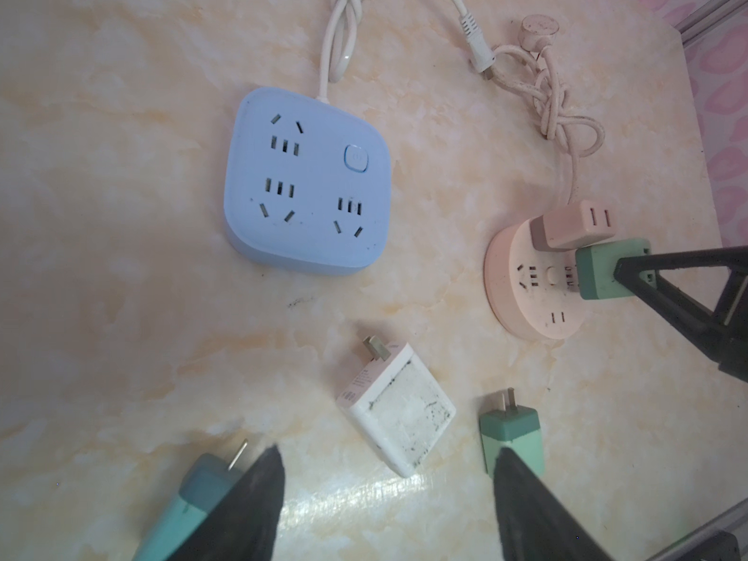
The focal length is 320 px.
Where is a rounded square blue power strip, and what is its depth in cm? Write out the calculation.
Position in the image: (307, 182)
Edge pixels: (226, 171), (390, 193)
Size in the image = √((390 - 226)² + (193 - 171)²) = 165 px
Real size ≈ 9.6 cm
Depth = focal length · real size / size in the image = 320 · 9.6 / 165 = 18.6 cm
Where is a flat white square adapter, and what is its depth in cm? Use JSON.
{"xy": [401, 414], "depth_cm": 19.0}
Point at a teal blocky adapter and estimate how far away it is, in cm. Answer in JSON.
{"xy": [190, 497], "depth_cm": 14.4}
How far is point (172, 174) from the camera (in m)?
0.185
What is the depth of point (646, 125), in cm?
45.4
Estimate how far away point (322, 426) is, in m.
0.199
